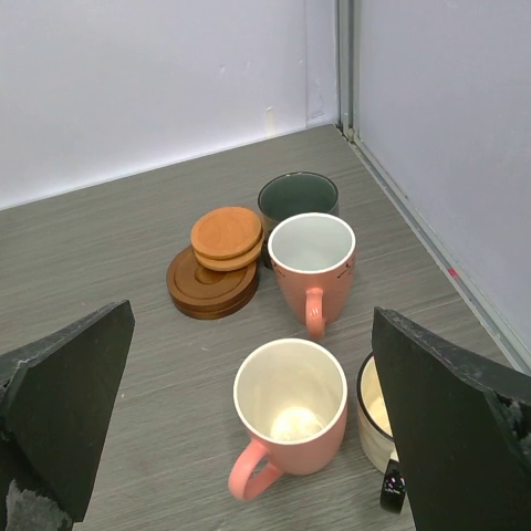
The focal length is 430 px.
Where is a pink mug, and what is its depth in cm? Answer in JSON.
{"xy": [291, 382], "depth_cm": 36.0}
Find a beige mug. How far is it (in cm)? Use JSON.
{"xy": [382, 437], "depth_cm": 30.3}
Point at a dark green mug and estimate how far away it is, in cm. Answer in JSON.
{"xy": [298, 193], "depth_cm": 51.1}
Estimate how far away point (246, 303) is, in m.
0.499
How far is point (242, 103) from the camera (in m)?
0.720
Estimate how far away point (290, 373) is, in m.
0.354
